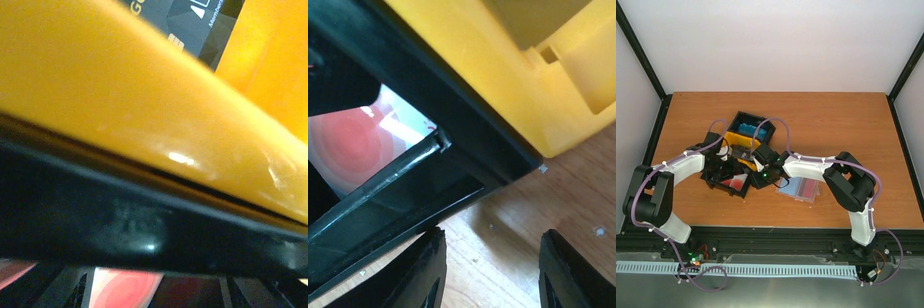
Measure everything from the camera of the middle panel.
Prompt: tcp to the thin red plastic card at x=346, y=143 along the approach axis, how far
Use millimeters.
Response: The thin red plastic card at x=346, y=143: 34 millimeters.

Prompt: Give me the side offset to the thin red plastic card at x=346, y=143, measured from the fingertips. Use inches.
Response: 2.7 inches left to line up with the thin red plastic card at x=346, y=143.

